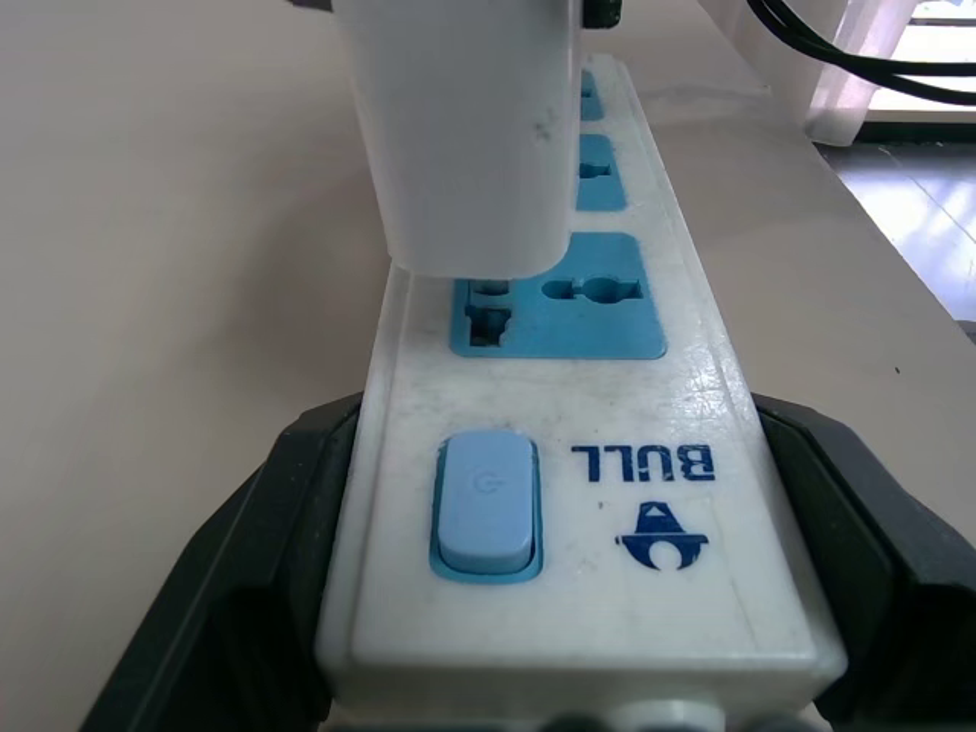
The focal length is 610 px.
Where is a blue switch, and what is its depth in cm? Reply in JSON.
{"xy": [485, 500], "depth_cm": 7.2}
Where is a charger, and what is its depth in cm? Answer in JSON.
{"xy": [465, 138], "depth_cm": 6.5}
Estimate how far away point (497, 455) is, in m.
0.076
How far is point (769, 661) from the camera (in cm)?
6.2
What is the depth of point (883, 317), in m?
0.149
